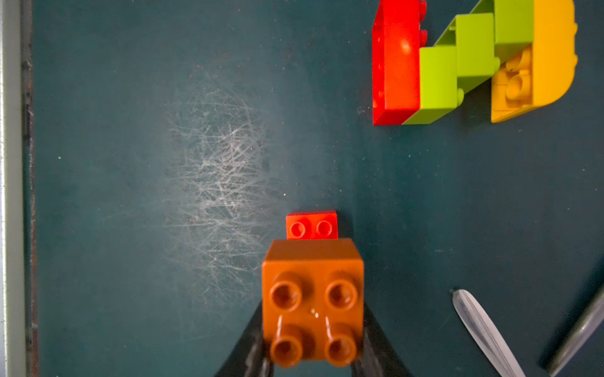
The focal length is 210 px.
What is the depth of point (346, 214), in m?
0.149
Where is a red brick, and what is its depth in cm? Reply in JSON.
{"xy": [310, 225], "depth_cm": 13.2}
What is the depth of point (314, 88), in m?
0.153
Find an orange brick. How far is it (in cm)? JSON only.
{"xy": [312, 303], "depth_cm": 6.6}
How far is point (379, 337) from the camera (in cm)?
6.3
